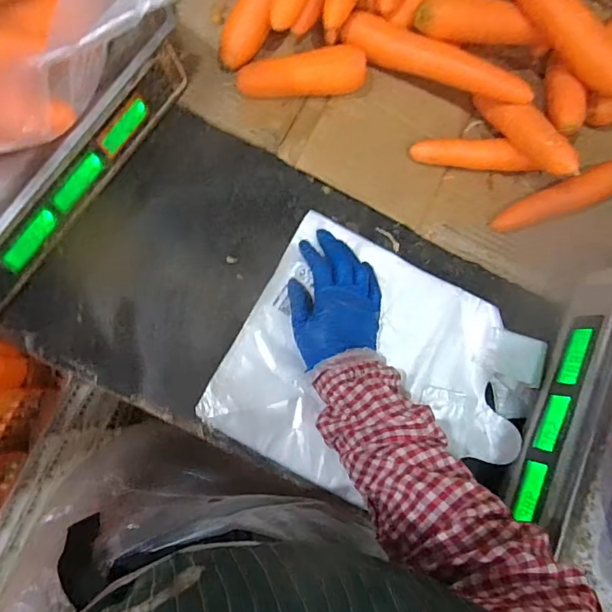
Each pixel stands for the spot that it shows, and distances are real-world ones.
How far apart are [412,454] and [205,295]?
24.7 centimetres

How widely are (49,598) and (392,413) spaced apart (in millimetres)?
321

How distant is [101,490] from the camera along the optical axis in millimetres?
496

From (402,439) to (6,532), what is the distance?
673mm

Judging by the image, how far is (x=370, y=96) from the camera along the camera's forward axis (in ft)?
1.731

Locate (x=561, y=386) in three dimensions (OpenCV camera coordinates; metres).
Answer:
(0.240, 0.077, 0.468)

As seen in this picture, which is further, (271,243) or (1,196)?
(271,243)

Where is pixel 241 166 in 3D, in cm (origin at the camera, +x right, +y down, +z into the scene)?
(-6.9, -14.3, 52.0)

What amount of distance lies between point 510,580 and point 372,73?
0.470 meters

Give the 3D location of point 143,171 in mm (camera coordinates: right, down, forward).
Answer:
(-168, -137, 510)

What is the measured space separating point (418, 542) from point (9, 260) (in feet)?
1.368

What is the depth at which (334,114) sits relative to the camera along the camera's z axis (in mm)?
522

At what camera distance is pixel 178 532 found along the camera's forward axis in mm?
402

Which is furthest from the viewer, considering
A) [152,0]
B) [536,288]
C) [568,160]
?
[536,288]

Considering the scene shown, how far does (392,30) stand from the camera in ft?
1.633

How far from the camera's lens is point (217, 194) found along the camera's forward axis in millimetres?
513

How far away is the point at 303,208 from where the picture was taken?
51.7 cm

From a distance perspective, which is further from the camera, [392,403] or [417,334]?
[417,334]

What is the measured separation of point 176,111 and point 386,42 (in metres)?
0.221

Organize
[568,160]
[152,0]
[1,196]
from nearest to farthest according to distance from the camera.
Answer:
[152,0] → [1,196] → [568,160]

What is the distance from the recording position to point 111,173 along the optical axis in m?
0.477

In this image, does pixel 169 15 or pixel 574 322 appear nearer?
pixel 169 15

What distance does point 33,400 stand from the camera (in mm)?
618
